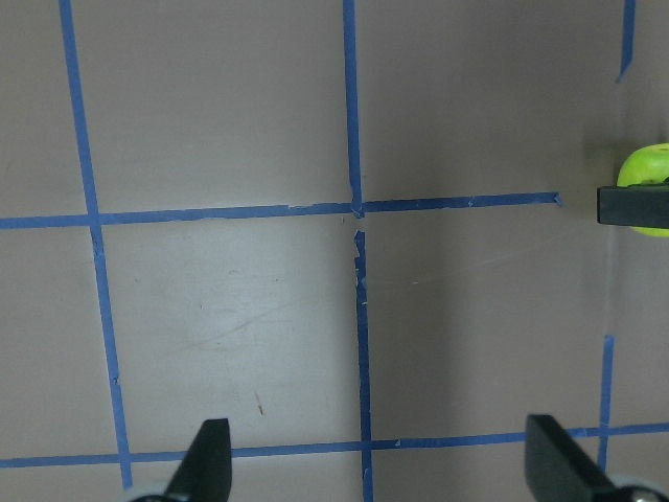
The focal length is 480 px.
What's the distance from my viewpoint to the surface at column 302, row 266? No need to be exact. ~0.45 metres
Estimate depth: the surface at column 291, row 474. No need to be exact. ~0.49 metres
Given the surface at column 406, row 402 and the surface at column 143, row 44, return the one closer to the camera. the surface at column 143, row 44
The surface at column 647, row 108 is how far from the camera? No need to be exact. ~0.44 metres
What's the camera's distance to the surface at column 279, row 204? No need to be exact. ~0.44 metres
